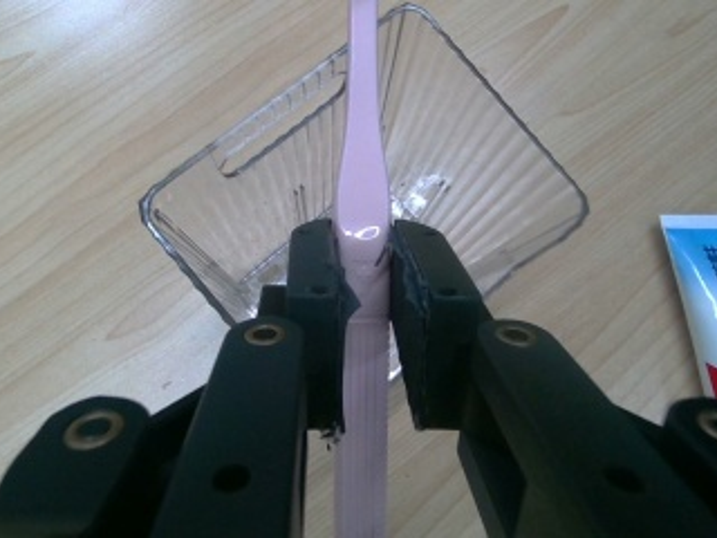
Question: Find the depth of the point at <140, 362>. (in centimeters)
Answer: 23.5 cm

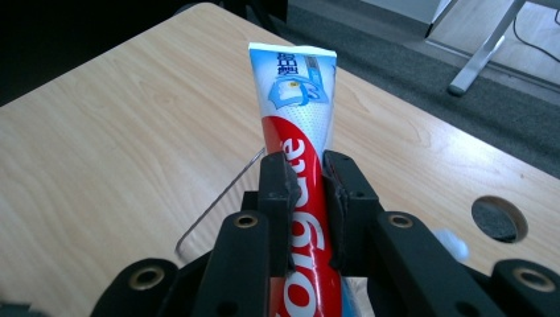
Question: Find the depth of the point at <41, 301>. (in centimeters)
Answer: 25.1 cm

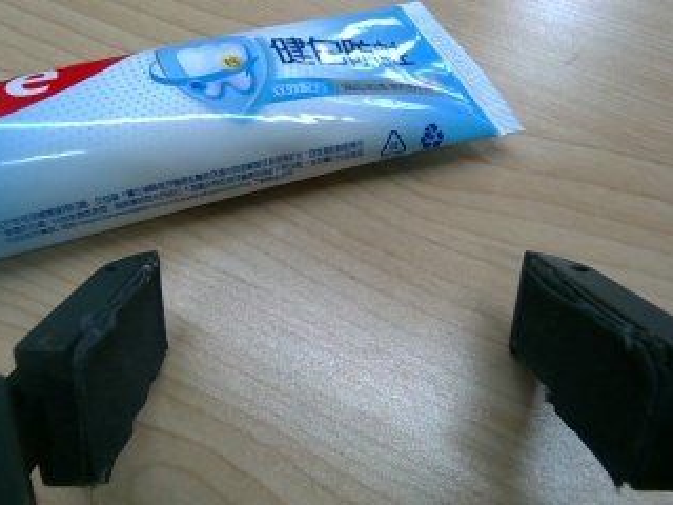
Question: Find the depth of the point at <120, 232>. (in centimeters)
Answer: 11.5 cm

